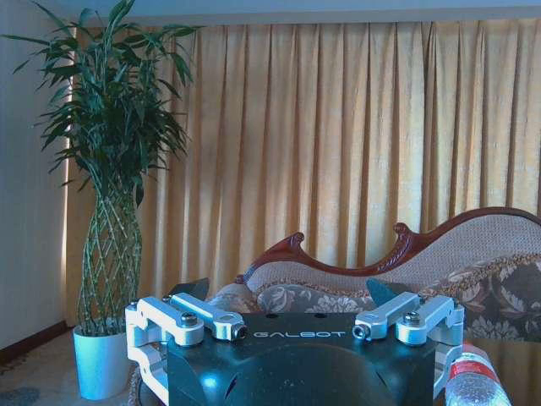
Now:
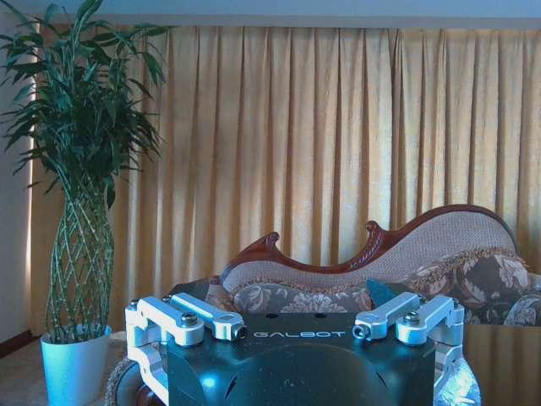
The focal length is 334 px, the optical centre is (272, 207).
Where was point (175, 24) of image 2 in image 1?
[203, 24]
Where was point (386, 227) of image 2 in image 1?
[416, 230]
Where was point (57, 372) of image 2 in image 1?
[88, 363]
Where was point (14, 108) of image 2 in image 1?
[51, 110]
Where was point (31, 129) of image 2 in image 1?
[66, 130]
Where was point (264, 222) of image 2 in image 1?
[289, 222]
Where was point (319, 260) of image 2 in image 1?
[345, 262]
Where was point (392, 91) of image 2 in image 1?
[425, 88]
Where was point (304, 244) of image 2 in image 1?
[330, 245]
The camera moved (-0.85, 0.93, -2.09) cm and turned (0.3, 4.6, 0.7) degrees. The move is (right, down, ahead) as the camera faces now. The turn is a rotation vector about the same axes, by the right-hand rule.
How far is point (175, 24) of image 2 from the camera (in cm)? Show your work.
In image 1: (203, 24)
Lens distortion: small
With the camera's turn undone = (203, 24) rotated by (-0.3, -4.6, -0.7) degrees = (172, 24)
Shift in x = 172 - 175 = -3 px, too small to triangulate
Estimated depth: about 239.2 cm
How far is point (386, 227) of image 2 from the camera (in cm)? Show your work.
In image 1: (416, 230)
Lens distortion: small
With the camera's turn undone = (416, 230) rotated by (-0.3, -4.6, -0.7) degrees = (386, 229)
Shift in y = 229 - 227 = 2 px, too small to triangulate
Estimated depth: about 232.3 cm
